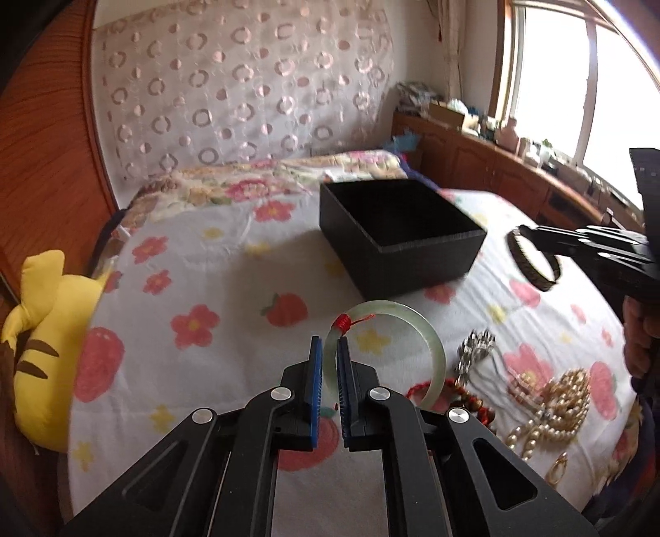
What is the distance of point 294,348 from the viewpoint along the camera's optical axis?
180 millimetres

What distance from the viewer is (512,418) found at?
0.441 feet

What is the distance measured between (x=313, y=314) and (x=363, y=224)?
0.448ft

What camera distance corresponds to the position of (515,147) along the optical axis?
3.785 feet

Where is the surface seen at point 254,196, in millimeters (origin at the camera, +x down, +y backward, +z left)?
(-331, -927, 294)

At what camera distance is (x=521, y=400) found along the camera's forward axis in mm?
143

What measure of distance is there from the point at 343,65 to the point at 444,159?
3.542 ft

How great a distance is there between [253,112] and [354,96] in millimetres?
816

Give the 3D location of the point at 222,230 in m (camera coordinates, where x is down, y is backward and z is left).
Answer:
(-0.061, -0.285, 0.129)

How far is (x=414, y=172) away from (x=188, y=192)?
3.633 feet

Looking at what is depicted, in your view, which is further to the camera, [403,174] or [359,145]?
[359,145]

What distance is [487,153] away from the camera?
118.5 centimetres

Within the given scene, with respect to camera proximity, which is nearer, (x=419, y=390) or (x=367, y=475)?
(x=367, y=475)

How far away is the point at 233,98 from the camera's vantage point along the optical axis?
4.598 ft

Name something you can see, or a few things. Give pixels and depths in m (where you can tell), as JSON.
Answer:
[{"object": "green bangle", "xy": [417, 330]}, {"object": "silver hairpin", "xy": [474, 347], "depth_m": 0.171}, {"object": "yellow plush toy", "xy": [41, 330]}]

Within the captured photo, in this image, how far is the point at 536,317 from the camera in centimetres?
20.6

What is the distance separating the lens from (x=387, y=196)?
284 millimetres
